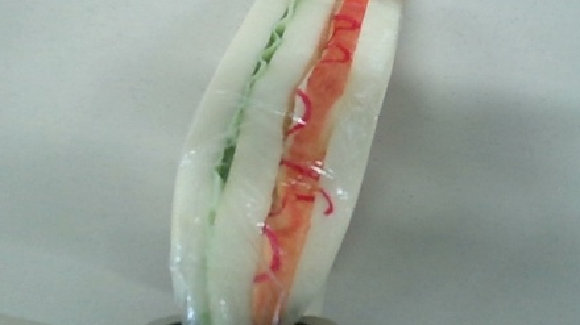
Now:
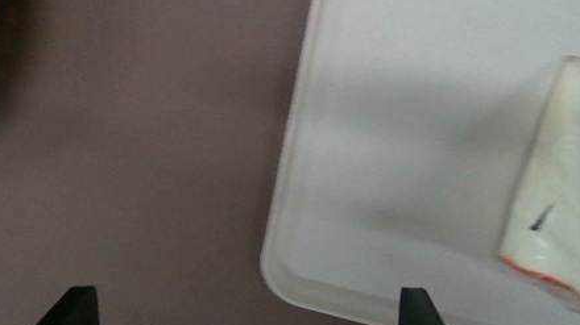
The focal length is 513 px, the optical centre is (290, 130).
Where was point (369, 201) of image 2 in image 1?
[33, 189]
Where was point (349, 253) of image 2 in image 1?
[19, 267]
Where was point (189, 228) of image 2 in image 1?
out of view
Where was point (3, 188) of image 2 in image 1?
out of view
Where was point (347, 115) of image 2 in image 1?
out of view
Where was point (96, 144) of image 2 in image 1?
out of view
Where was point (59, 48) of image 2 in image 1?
out of view
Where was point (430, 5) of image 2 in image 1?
out of view
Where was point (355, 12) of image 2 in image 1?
out of view
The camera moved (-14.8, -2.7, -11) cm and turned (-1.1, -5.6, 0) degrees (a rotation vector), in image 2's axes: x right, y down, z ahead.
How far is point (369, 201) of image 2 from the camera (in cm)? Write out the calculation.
Match in image 1: (33, 189)
Lens distortion: small
Corrected for the turn = (33, 189) rotated by (1.1, 5.6, 0) degrees = (93, 177)
Disparity in x = 93 - 369 = -276 px
Pixels from centre = 93 - 290 = -197 px
Depth = (focal length * move right - pixels from centre * move ahead) / disparity = (513 * (-14.8) - (-197) * (-11)) / (-276) = (-7592.4 - 2167) / (-276) = -9759.4 / (-276) = 35.4 cm
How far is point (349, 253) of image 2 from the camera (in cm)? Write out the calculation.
Match in image 1: (19, 267)
Lens distortion: small
Corrected for the turn = (19, 267) rotated by (1.1, 5.6, 0) degrees = (81, 251)
Disparity in x = 81 - 349 = -268 px
Pixels from centre = 81 - 290 = -209 px
Depth = (focal length * move right - pixels from centre * move ahead) / disparity = (513 * (-14.8) - (-209) * (-11)) / (-268) = (-7592.4 - 2299) / (-268) = -9891.4 / (-268) = 36.9 cm
